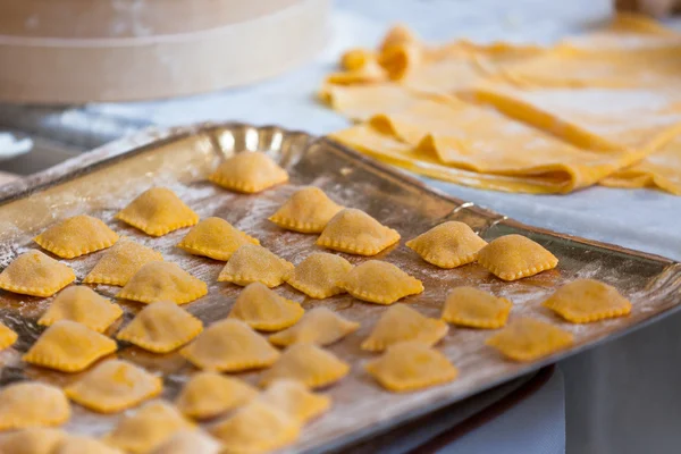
The distance separating the ravioli at (229, 349) and the surface at (653, 338) is roughly twenty-six centimetres.
From the lens, the ravioli at (229, 349) is about sixty-four centimetres away.
The surface at (613, 324) sits sixty-five centimetres from the camera.
The surface at (653, 338) appears at a camera distance of seventy-six centimetres.
The surface at (388, 274) is at a depth of seventy-one centimetres.
